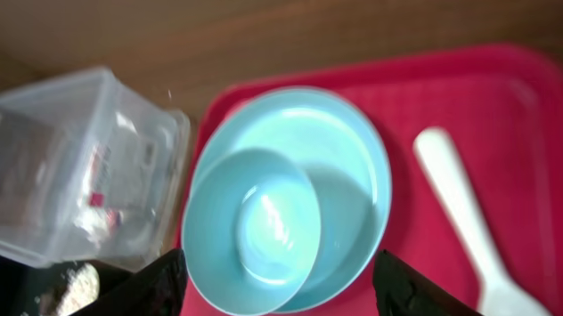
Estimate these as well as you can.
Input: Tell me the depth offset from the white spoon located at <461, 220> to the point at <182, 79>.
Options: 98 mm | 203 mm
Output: 203 mm
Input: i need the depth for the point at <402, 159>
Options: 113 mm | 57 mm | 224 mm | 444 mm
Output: 224 mm
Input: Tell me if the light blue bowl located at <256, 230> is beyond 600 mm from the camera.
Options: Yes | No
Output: No
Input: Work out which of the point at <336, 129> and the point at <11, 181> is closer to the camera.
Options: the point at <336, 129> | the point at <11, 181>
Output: the point at <336, 129>
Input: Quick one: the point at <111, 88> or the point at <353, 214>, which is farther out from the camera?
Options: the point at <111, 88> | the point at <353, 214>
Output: the point at <111, 88>
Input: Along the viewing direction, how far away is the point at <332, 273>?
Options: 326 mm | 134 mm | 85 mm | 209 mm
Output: 209 mm
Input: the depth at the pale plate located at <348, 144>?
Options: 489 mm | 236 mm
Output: 236 mm
